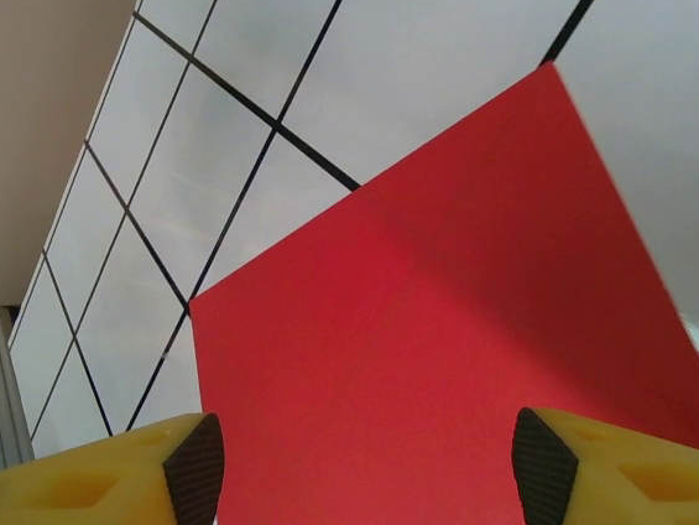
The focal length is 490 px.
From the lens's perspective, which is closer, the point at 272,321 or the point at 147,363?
the point at 272,321

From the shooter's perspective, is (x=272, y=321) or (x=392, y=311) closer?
(x=392, y=311)

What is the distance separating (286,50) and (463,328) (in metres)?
0.149

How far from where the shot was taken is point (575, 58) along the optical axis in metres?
0.130

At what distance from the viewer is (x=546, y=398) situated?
4.93 inches

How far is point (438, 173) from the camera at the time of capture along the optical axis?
0.511ft

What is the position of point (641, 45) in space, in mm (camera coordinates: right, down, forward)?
(73, -55, 120)

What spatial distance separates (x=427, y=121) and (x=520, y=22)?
40 mm

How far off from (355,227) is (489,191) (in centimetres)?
5.2

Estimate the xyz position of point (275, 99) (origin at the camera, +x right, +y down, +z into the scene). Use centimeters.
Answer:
(-3.3, -7.3, 21.7)

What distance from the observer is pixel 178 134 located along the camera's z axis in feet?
0.893

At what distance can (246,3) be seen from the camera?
0.796 feet

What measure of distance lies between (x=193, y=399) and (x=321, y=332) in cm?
8.8

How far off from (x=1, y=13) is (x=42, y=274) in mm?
189

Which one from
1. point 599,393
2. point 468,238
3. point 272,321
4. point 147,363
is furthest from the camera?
point 147,363

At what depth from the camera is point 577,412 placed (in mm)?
120

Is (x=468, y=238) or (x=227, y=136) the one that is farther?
(x=227, y=136)

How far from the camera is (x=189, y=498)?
79mm

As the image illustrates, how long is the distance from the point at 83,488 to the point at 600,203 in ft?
0.406

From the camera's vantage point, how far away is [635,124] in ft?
0.389

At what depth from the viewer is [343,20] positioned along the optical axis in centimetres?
19.4

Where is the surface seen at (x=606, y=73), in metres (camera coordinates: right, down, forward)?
(0.067, -0.049, 0.125)

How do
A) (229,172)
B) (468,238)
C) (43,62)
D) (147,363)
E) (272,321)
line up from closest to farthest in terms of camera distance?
(468,238) < (272,321) < (229,172) < (147,363) < (43,62)
